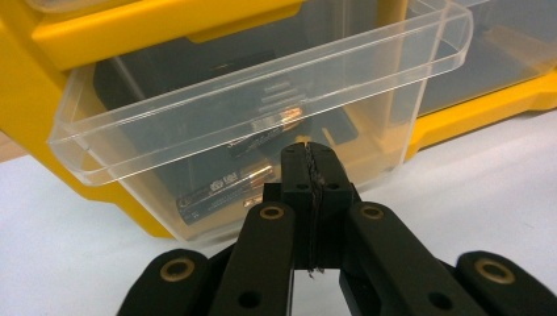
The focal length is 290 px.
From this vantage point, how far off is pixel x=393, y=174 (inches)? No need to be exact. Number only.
7
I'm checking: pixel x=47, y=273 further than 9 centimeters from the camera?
Yes
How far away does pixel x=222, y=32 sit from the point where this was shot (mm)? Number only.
96
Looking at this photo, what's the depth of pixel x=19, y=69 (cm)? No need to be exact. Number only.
8
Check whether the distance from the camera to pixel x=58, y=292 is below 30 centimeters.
Yes
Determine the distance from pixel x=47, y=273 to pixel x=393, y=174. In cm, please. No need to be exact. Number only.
21
